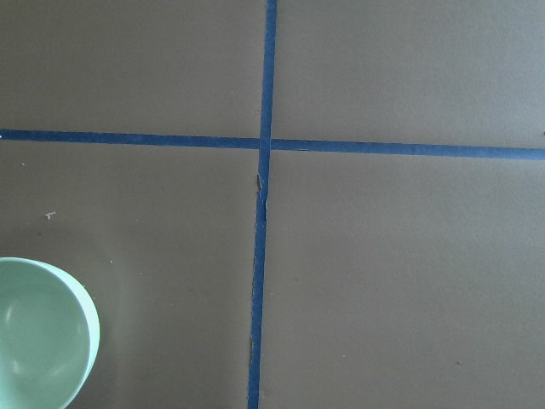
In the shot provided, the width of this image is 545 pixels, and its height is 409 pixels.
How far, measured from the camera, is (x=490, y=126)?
0.365 m

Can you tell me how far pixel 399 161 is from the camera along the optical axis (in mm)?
366

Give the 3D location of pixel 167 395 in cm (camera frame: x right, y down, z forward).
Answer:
(-9.8, 17.8, 36.4)

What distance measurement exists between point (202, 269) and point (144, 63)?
0.664 feet

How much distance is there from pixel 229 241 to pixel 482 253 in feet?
0.765

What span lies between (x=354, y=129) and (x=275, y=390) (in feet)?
0.826

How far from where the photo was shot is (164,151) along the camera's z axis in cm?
37.1

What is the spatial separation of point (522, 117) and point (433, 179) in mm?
101

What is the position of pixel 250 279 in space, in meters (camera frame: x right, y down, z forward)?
(-0.021, 0.070, 0.365)

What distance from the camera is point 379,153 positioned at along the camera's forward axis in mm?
366

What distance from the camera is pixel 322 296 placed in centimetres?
36.3

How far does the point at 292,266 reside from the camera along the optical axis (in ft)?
1.197

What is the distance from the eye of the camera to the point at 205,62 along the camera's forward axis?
0.372m

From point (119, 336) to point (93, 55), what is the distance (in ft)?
0.873

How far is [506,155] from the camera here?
364mm

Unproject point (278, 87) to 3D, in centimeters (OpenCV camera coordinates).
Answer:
(0.4, -10.9, 37.0)

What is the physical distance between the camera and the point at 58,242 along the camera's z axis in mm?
371

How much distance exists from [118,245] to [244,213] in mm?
122
